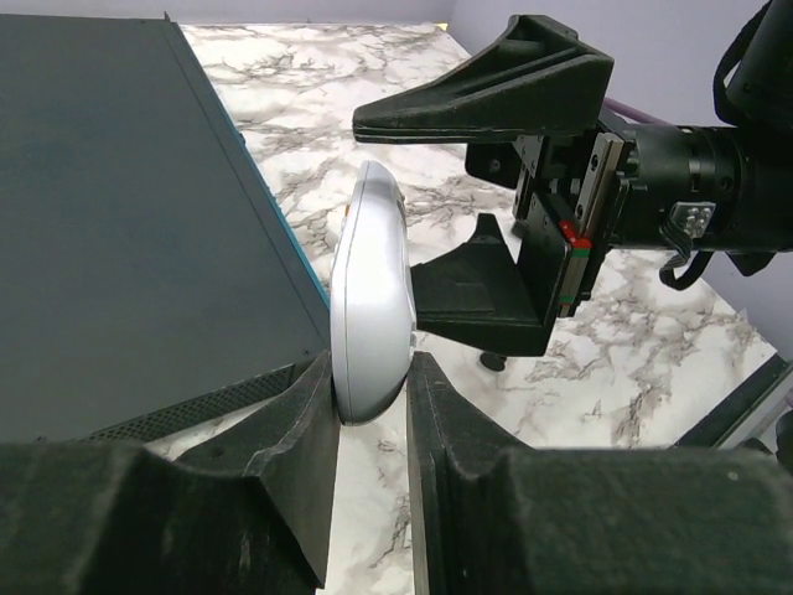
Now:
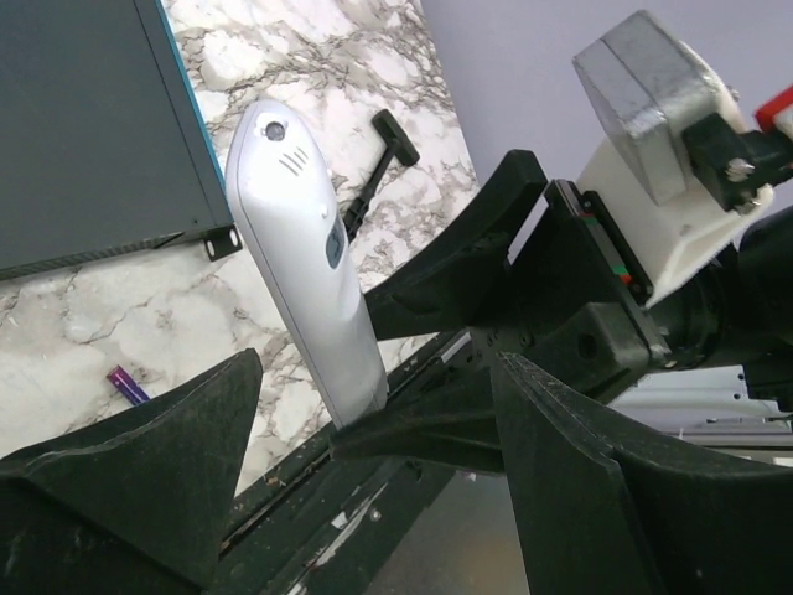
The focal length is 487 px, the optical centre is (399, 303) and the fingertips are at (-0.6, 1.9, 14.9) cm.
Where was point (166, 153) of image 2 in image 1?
[277, 299]
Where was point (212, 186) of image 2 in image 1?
[321, 316]
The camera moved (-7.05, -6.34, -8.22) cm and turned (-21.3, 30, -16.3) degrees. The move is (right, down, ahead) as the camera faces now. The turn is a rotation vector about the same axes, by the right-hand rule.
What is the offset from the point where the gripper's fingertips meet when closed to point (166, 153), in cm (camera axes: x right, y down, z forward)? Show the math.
Match in image 1: (277, 299)
Lens distortion: small
Corrected for the turn = (277, 299) rotated by (21.3, -30, 16.3) degrees = (-65, -35)
Parallax in x = -65 - 166 = -231 px
Pixels from centre = -65 - 399 = -464 px
Depth = (focal length * move right - pixels from centre * move ahead) / parallax = (487 * (-7.05) - (-464) * (-8.22)) / (-231) = (-3433.35 - 3814.08) / (-231) = -7247.43 / (-231) = 31.4 cm
Right of the camera: about -15.2 cm
Down from the camera: about -9.8 cm
From the fingertips = (right, down, depth) - fingertips = (-15.2, -9.8, 31.4) - (-0.6, 1.9, 14.9) = (-14.6, -11.7, 16.5) cm
Would the fingertips close on that exact spot? no
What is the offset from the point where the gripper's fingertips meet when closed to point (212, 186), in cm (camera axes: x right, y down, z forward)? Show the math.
Match in image 1: (321, 316)
Lens distortion: small
Corrected for the turn = (321, 316) rotated by (21.3, -30, 16.3) degrees = (13, 23)
Parallax in x = 13 - 212 = -199 px
Pixels from centre = 13 - 399 = -386 px
Depth = (focal length * move right - pixels from centre * move ahead) / parallax = (487 * (-7.05) - (-386) * (-8.22)) / (-199) = (-3433.35 - 3172.92) / (-199) = -6606.27 / (-199) = 33.2 cm
Right of the camera: about -12.9 cm
Down from the camera: about -8.0 cm
From the fingertips = (right, down, depth) - fingertips = (-12.9, -8.0, 33.2) - (-0.6, 1.9, 14.9) = (-12.3, -9.9, 18.3) cm
Would the fingertips close on that exact spot? no
